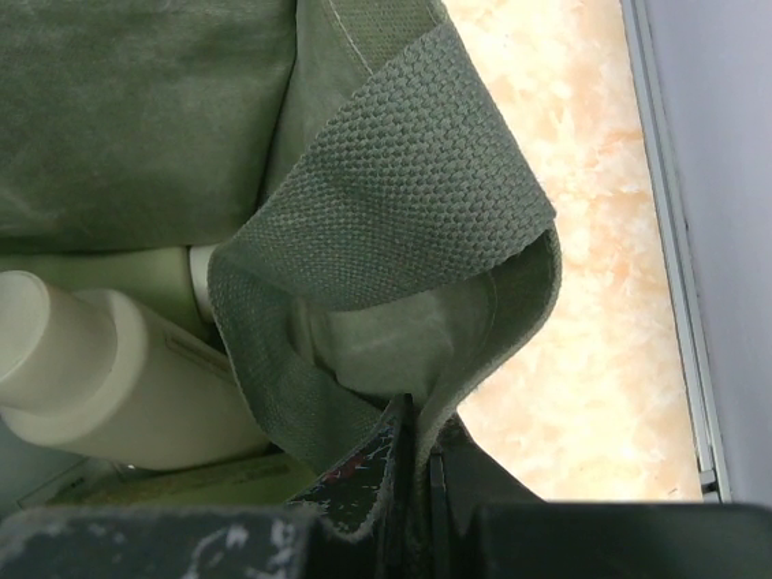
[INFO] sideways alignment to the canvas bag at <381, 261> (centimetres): left by 0.9
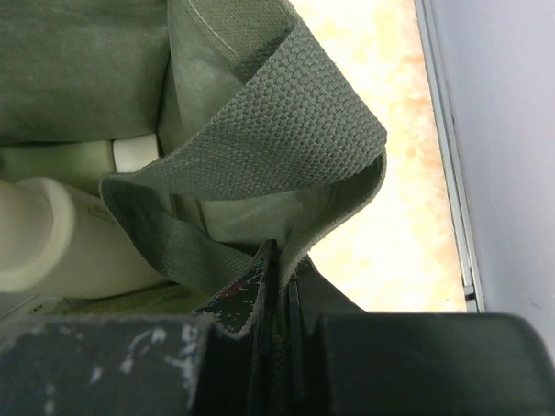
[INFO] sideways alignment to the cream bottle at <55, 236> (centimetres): left by 12.8
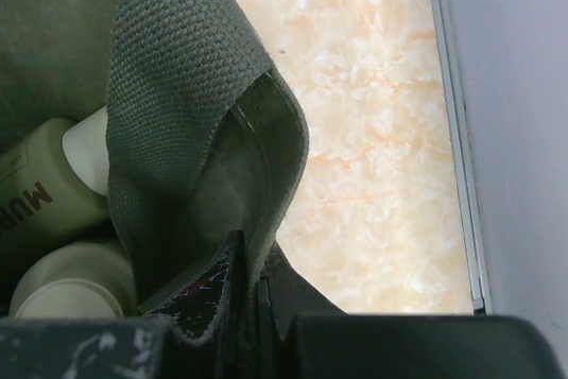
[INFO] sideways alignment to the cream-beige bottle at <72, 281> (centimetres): left by 8.0
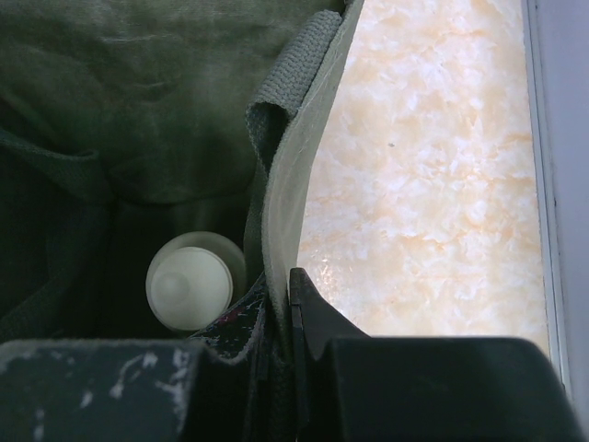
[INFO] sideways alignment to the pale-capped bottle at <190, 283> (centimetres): left by 5.3
